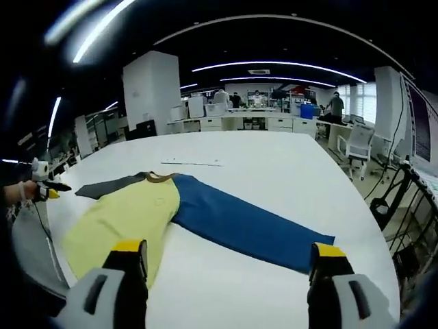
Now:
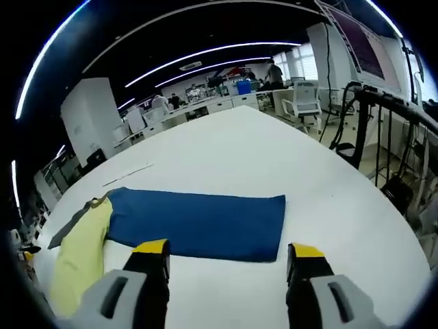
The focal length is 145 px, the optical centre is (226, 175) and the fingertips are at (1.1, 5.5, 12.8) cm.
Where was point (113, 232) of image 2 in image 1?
[182, 218]
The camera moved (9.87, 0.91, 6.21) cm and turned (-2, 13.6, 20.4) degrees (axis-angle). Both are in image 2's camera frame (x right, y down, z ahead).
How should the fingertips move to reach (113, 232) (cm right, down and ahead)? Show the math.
In image 1: (182, 218)
Lens distortion: too large to triangulate
Depth ≈ 20.2 cm
Right of the camera ≈ -22.0 cm
Down from the camera ≈ 11.0 cm
From the fingertips = (right, down, depth) − fingertips = (-22.0, 11.0, 20.2) − (1.1, 5.5, 12.8) = (-23.1, 5.5, 7.4) cm
Between the fingers? no
